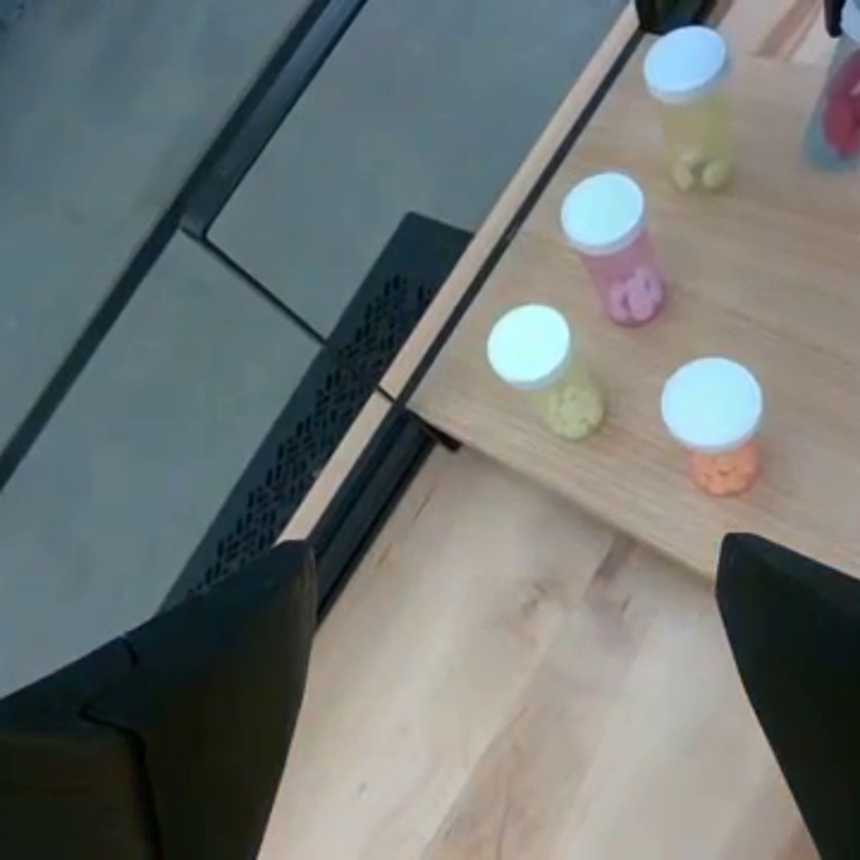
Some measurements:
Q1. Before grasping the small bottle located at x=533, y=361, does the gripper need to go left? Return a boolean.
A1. false

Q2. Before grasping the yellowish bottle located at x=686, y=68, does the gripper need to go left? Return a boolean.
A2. false

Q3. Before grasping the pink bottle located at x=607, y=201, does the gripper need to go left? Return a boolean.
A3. false

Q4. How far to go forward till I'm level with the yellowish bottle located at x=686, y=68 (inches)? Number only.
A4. 7.1

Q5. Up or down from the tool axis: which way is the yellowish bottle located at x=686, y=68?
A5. up

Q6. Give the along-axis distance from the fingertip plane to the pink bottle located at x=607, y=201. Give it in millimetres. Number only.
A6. 157

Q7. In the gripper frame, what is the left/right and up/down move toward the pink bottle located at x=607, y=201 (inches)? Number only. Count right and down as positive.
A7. 1.6, -1.7

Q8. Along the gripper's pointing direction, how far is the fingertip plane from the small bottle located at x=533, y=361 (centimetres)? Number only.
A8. 13.1

